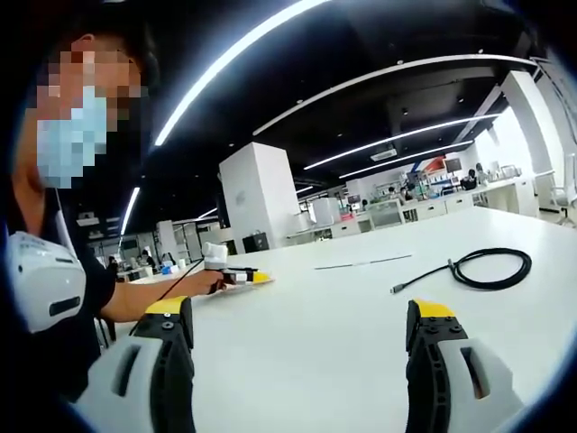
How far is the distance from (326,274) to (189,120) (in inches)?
117.31

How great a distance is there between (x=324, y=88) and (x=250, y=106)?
45.74 inches

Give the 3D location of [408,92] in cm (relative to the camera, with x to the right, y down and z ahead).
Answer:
(209.2, -243.9, 257.1)

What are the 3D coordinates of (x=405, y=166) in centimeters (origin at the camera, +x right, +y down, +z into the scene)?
(329.5, -169.0, 509.9)

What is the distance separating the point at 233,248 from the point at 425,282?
3.803 meters

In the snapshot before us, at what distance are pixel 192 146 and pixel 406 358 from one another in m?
3.737

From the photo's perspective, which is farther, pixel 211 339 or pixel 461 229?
pixel 461 229

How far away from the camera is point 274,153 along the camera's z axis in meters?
3.556

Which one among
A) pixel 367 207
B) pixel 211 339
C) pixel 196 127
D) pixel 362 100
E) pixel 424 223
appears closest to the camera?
pixel 211 339

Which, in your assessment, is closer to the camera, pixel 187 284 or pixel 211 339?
pixel 211 339

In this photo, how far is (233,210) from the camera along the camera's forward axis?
3.445 meters

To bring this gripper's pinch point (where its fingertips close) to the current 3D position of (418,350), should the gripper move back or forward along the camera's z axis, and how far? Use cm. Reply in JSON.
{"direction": "back", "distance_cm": 6.5}

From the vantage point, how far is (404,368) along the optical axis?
0.373 feet

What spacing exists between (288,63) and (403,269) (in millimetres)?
2563

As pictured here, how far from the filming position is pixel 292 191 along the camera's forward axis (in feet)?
12.329

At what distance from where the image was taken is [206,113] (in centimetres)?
226.8

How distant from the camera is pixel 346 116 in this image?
10.897 ft

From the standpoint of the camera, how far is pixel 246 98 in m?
2.279

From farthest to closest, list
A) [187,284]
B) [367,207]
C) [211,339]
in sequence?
[367,207] → [187,284] → [211,339]

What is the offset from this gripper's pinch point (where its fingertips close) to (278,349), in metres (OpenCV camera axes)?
(-0.037, 0.109, 0.078)

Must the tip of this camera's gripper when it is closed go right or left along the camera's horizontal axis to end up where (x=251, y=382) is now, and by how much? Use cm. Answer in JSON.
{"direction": "left", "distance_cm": 6.1}

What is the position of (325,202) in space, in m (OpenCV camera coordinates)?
(0.368, -0.257, 2.620)

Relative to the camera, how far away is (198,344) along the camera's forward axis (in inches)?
9.17

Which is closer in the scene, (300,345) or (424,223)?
(300,345)

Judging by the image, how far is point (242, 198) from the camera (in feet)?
10.842

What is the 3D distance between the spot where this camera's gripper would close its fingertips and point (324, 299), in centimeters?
23.3

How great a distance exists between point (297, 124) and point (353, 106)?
111.8 cm
